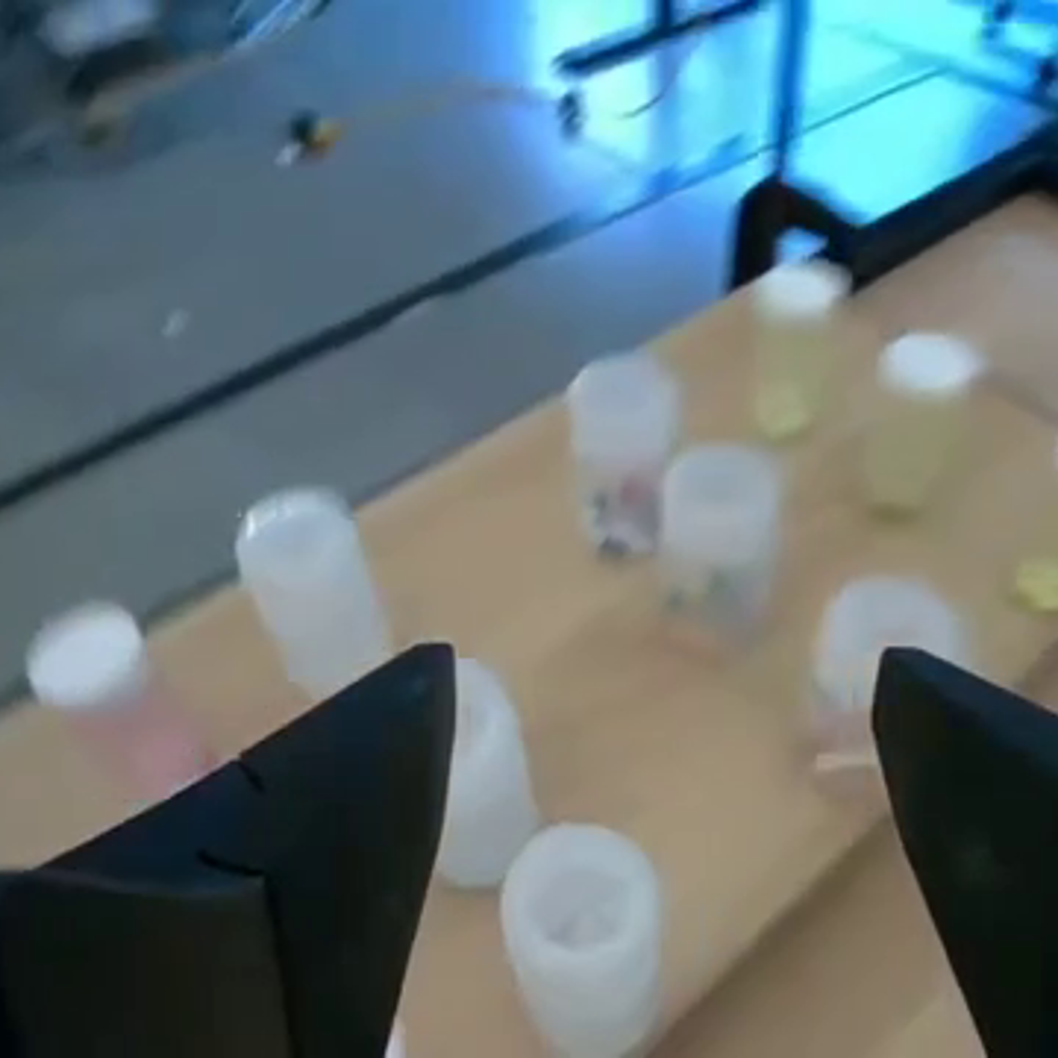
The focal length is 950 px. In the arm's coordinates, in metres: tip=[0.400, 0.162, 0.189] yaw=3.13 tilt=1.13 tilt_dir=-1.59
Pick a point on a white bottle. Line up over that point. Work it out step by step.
White bottle: pixel (577, 927)
Spot straight below the gripper: below the picture
Error right in the picture ≈ -0.009 m
Error up in the picture ≈ 0.015 m
Picture right, in the arm's axes = (cos(yaw), sin(yaw)) = (cos(3.13), sin(3.13)) = (-1.000, 0.012)
Picture up, in the arm's axes = (-sin(yaw), cos(yaw)) = (-0.012, -1.000)
Move = error right · picture right + error up · picture up = -0.009 · (-1.000, 0.012) + 0.015 · (-0.012, -1.000) = (0.009, -0.015) m
New position = tip + move = (0.400, 0.162) + (0.009, -0.015) = (0.409, 0.147) m
Distance to move = √(0.009² + (-0.015)²) = 0.017 m
Lined up before the move (within 0.02 m)? 0.017 < 0.02, so yes
